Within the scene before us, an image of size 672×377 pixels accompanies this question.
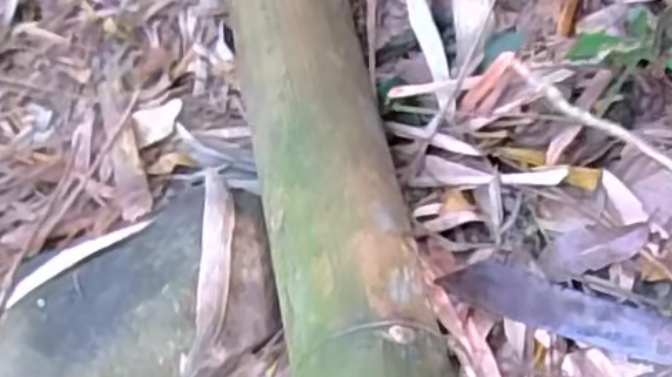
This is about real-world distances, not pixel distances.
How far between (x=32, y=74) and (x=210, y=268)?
0.561 metres

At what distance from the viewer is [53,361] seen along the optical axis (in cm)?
72.3

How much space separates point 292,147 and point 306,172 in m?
0.035

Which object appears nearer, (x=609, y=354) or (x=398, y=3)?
(x=609, y=354)

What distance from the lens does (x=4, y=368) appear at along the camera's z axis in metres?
0.742

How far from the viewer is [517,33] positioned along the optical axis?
80.4 centimetres

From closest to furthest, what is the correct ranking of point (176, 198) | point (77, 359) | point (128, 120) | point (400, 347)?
point (400, 347)
point (77, 359)
point (176, 198)
point (128, 120)

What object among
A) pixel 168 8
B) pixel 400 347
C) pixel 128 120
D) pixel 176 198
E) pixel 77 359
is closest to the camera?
pixel 400 347

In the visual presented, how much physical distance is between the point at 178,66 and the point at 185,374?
473 mm

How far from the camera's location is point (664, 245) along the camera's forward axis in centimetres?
68.7

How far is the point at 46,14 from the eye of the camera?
127.4cm

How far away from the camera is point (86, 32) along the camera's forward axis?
115.2 centimetres

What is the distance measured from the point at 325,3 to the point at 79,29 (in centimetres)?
45.7

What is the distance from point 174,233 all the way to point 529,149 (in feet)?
1.129

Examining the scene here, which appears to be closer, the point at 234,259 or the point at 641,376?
the point at 641,376

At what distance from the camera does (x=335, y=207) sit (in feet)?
2.292

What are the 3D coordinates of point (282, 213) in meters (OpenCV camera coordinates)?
(-0.045, 0.022, 0.728)

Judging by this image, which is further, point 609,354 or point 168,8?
point 168,8

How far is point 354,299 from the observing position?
0.650 m

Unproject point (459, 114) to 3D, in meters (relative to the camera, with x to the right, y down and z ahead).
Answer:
(0.119, -0.071, 0.801)

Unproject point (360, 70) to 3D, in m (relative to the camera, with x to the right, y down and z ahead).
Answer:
(0.025, -0.116, 0.830)

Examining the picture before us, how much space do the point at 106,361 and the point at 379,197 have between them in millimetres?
266

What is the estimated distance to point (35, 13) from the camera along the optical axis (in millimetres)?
1285
